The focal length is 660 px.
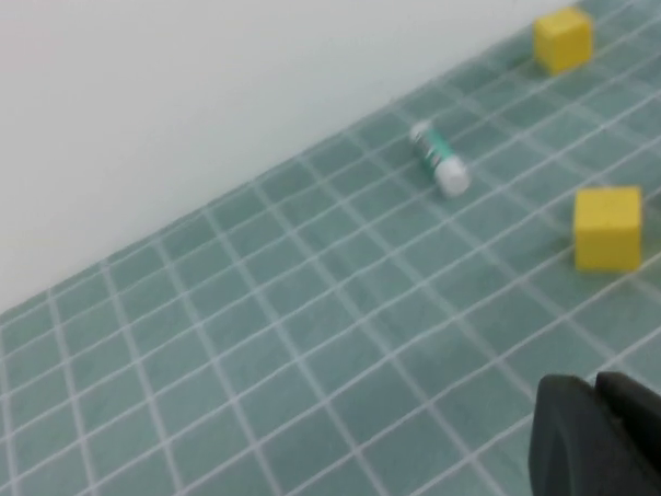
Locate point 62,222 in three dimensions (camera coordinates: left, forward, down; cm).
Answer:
(22.6, 56.7, -2.1)

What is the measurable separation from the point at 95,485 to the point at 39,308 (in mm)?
211

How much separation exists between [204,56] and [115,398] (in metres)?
0.28

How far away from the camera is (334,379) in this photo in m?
0.43

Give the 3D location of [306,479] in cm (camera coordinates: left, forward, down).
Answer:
(1.3, 38.0, 13.2)

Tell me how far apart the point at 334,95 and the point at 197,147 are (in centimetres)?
13.6

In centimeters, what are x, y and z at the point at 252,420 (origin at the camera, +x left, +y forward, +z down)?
(4.9, 42.1, 11.0)

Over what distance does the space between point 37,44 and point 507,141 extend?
368 mm

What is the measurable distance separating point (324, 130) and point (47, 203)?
0.25m

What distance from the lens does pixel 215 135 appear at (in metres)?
0.59

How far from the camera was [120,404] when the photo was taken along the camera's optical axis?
466 mm

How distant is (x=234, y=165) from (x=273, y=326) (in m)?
0.19

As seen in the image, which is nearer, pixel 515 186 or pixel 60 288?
pixel 515 186

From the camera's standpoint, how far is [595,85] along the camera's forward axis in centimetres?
57.3

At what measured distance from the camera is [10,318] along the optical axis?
0.58 metres

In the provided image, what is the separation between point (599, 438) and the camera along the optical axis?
0.09m

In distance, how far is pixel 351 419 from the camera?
400 mm

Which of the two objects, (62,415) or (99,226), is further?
(99,226)

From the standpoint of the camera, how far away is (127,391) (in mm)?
473

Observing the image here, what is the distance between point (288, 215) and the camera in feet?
1.87

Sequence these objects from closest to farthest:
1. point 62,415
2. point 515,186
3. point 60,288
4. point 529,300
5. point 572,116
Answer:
1. point 529,300
2. point 62,415
3. point 515,186
4. point 572,116
5. point 60,288

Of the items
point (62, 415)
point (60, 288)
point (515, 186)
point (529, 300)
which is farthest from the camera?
point (60, 288)

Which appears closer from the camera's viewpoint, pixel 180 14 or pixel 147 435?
pixel 147 435
